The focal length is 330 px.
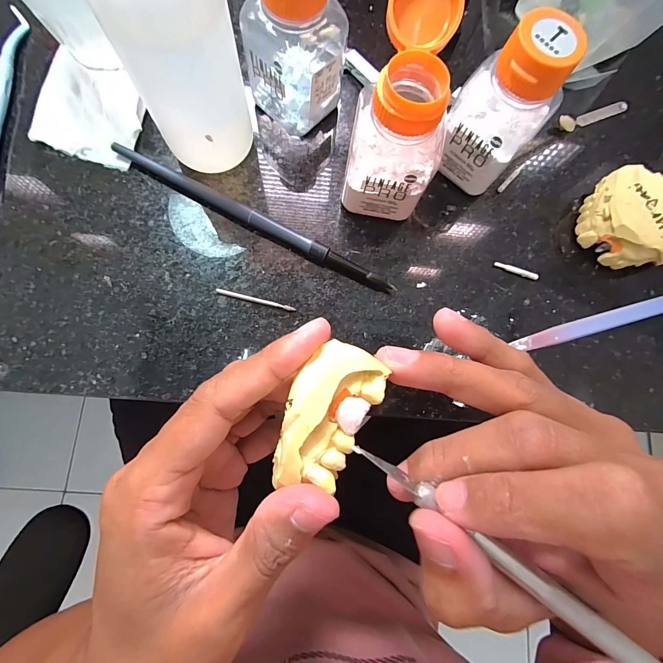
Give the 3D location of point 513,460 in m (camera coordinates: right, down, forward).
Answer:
(0.053, 0.038, 0.095)

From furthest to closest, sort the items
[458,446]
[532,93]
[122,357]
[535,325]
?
[535,325]
[122,357]
[532,93]
[458,446]

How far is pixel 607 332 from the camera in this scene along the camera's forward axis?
7.33 inches

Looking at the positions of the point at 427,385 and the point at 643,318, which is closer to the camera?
the point at 427,385

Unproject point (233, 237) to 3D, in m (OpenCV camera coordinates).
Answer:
(-0.054, -0.052, 0.180)

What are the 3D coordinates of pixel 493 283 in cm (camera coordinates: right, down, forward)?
(9.3, -2.7, 18.8)

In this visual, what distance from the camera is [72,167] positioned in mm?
178

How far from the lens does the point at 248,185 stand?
0.612ft

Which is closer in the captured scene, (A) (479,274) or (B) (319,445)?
(B) (319,445)

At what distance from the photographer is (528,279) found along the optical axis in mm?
189

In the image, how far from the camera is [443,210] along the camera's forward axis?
0.636 feet

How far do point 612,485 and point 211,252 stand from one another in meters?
0.182

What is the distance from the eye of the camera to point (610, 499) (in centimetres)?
7.4

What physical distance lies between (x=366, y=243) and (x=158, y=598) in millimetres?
175

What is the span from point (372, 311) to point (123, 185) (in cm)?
15.3

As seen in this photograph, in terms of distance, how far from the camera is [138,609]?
104 millimetres

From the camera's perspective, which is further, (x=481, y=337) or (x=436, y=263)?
(x=436, y=263)

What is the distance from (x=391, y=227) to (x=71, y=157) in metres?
0.180

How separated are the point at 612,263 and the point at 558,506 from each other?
0.568 feet

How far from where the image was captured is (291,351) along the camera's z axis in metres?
0.106

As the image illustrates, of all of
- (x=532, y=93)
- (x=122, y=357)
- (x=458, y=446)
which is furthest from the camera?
(x=122, y=357)

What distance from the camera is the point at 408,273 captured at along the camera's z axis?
18.4cm

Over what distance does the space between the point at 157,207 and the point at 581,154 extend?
0.850 ft
